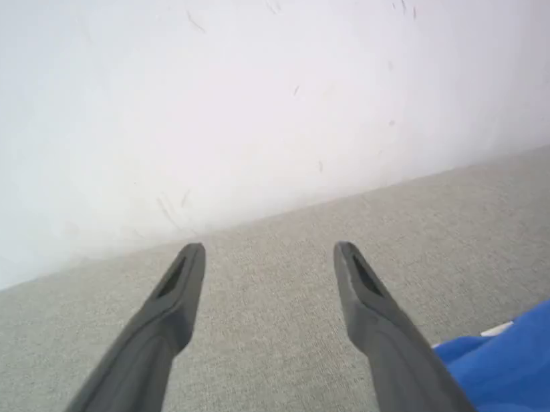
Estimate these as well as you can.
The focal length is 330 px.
Operator: At what distance from the camera does the spot at <384, 70> appear?
Options: 0.49 metres | 0.24 metres
Robot: 0.49 metres
Operator: What's the depth to the spot at <315, 112>?
Options: 0.50 metres | 0.73 metres
Robot: 0.50 metres
Operator: Estimate how far the spot at <433, 70> lies from the spot at <138, 288> in the physical scene.
Options: 0.51 metres | 0.25 metres | 0.12 metres | 0.06 metres
Robot: 0.51 metres
Operator: Say how far the spot at <315, 112> is from the spot at <384, 70>.
Options: 0.22 metres | 0.12 metres
Robot: 0.12 metres
